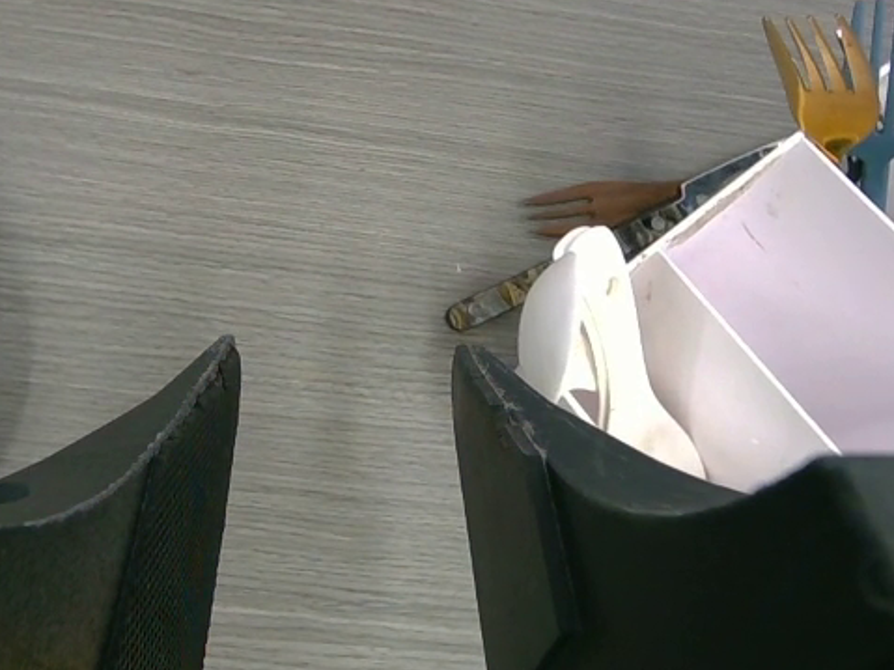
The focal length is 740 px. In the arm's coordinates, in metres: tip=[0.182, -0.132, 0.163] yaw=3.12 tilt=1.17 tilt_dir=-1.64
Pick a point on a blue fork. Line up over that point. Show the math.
Blue fork: at (893, 140)
Where the gripper would land: (309, 429)
Offset right in the image ≈ 0.167 m
Offset up in the image ≈ 0.077 m
Image right, in the arm's axes = (cos(yaw), sin(yaw)) = (cos(3.12), sin(3.12)) = (-1.000, 0.022)
Image up, in the arm's axes = (-sin(yaw), cos(yaw)) = (-0.022, -1.000)
Move = offset right × image right + offset up × image up = 0.167 × (-1.000, 0.022) + 0.077 × (-0.022, -1.000) = (-0.169, -0.073) m
Goal = tip + move = (0.182, -0.132) + (-0.169, -0.073) = (0.013, -0.205) m
Distance to move = √((-0.169)² + (-0.073)²) = 0.184 m
Already lined up (within 0.02 m)? 0.184 ≥ 0.02, so no
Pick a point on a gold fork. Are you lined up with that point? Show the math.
Gold fork: at (835, 111)
Where the gripper would land: (309, 429)
Offset right in the image ≈ 0.150 m
Offset up in the image ≈ 0.085 m
Image right, in the arm's axes = (cos(yaw), sin(yaw)) = (cos(3.12), sin(3.12)) = (-1.000, 0.022)
Image up, in the arm's axes = (-sin(yaw), cos(yaw)) = (-0.022, -1.000)
Move = offset right × image right + offset up × image up = 0.150 × (-1.000, 0.022) + 0.085 × (-0.022, -1.000) = (-0.152, -0.082) m
Goal = tip + move = (0.182, -0.132) + (-0.152, -0.082) = (0.030, -0.214) m
Distance to move = √((-0.152)² + (-0.082)²) = 0.173 m
Lined up (within 0.02 m)? 0.173 ≥ 0.02, so no
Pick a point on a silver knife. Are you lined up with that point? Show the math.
Silver knife: at (648, 224)
Where the gripper would land: (309, 429)
Offset right in the image ≈ 0.145 m
Offset up in the image ≈ 0.087 m
Image right, in the arm's axes = (cos(yaw), sin(yaw)) = (cos(3.12), sin(3.12)) = (-1.000, 0.022)
Image up, in the arm's axes = (-sin(yaw), cos(yaw)) = (-0.022, -1.000)
Move = offset right × image right + offset up × image up = 0.145 × (-1.000, 0.022) + 0.087 × (-0.022, -1.000) = (-0.147, -0.084) m
Goal = tip + move = (0.182, -0.132) + (-0.147, -0.084) = (0.035, -0.216) m
Distance to move = √((-0.147)² + (-0.084)²) = 0.169 m
Lined up (within 0.02 m)? 0.169 ≥ 0.02, so no
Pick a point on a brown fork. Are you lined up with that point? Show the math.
Brown fork: at (601, 204)
Where the gripper would land: (309, 429)
Offset right in the image ≈ 0.128 m
Offset up in the image ≈ 0.100 m
Image right, in the arm's axes = (cos(yaw), sin(yaw)) = (cos(3.12), sin(3.12)) = (-1.000, 0.022)
Image up, in the arm's axes = (-sin(yaw), cos(yaw)) = (-0.022, -1.000)
Move = offset right × image right + offset up × image up = 0.128 × (-1.000, 0.022) + 0.100 × (-0.022, -1.000) = (-0.130, -0.097) m
Goal = tip + move = (0.182, -0.132) + (-0.130, -0.097) = (0.052, -0.229) m
Distance to move = √((-0.130)² + (-0.097)²) = 0.162 m
Lined up (within 0.02 m)? 0.162 ≥ 0.02, so no
